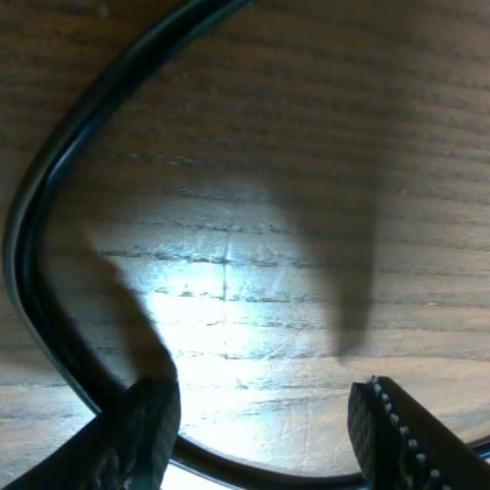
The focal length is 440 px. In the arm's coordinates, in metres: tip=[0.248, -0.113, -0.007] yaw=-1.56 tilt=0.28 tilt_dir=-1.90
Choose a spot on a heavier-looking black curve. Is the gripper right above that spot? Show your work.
Heavier-looking black curve: pixel (119, 87)
Where the gripper would land: (253, 378)
Error right in the picture ≈ -0.019 m
Error up in the picture ≈ 0.065 m
Picture right, in the arm's axes = (cos(yaw), sin(yaw)) = (cos(-1.56), sin(-1.56)) = (0.011, -1.000)
Picture up, in the arm's axes = (-sin(yaw), cos(yaw)) = (1.000, 0.011)
Move = error right × picture right + error up × picture up = -0.019 × (0.011, -1.000) + 0.065 × (1.000, 0.011) = (0.065, 0.020) m
Target = tip + move = (0.248, -0.113) + (0.065, 0.020) = (0.313, -0.093) m
Length of the move = √(0.065² + 0.020²) = 0.068 m
Lined up (within 0.02 m)? 0.068 ≥ 0.02, so no
